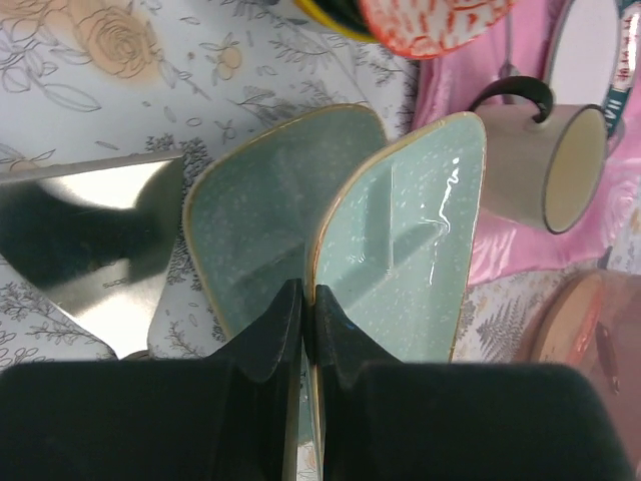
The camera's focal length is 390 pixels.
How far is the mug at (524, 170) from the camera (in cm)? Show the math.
Actual span ≈ 8.6 cm
Edge pixels: (509, 218), (551, 92)
Apparent span = √((551 − 509)² + (218 − 92)²) = 133 px
Distance = focal length × actual span / apparent span = 390 × 8.6 / 133 = 25.2 cm
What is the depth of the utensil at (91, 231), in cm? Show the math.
Actual span ≈ 8.1 cm
Edge pixels: (91, 161), (91, 332)
Apparent span = 332 − 161 = 171 px
Distance = focal length × actual span / apparent span = 390 × 8.1 / 171 = 18.5 cm
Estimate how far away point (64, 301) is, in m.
0.179
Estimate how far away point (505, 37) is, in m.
0.311
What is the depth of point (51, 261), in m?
0.171
